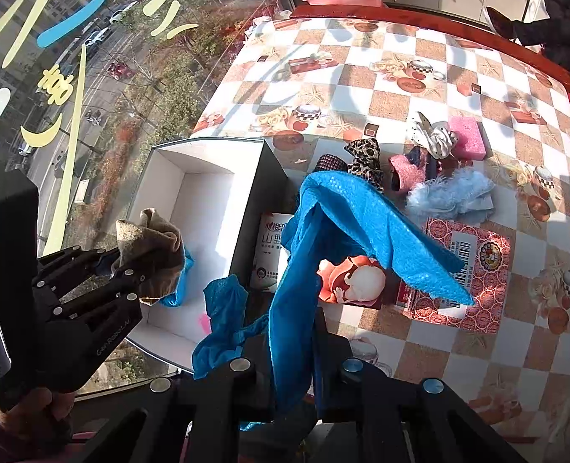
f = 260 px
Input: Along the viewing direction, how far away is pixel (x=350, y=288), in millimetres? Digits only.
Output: 258
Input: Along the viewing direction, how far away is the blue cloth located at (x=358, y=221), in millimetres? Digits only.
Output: 102
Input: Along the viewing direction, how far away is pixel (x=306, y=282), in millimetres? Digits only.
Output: 100
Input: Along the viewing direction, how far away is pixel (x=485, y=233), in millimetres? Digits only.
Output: 154
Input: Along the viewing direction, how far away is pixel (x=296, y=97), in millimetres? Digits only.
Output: 427
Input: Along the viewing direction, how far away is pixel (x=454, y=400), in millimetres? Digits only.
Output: 51
